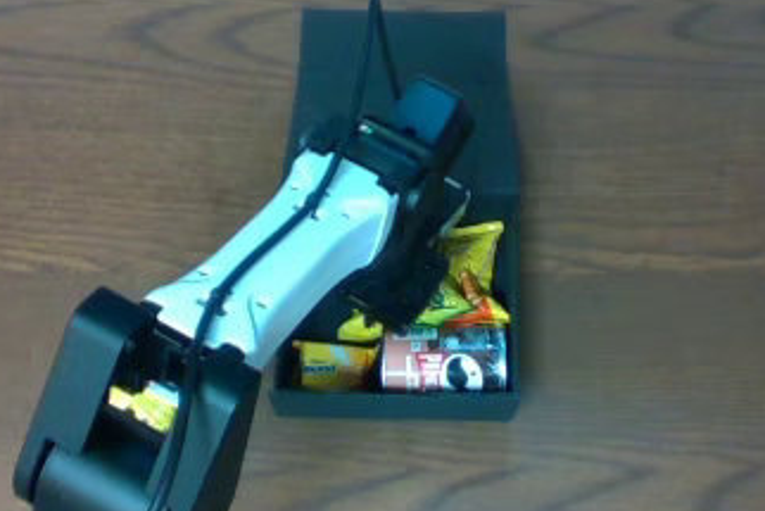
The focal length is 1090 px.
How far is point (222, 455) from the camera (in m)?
0.504
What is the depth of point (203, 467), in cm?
49.7
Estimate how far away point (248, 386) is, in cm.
49.4
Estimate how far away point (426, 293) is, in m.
0.823
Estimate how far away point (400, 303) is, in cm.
82.1
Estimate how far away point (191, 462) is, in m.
0.499
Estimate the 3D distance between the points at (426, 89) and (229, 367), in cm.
31.0
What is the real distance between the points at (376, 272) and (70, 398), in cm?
30.0
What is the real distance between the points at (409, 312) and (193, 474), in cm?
34.4
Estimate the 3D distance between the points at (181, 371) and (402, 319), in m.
0.312
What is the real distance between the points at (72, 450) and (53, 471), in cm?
1.7
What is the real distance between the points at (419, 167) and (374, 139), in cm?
3.4
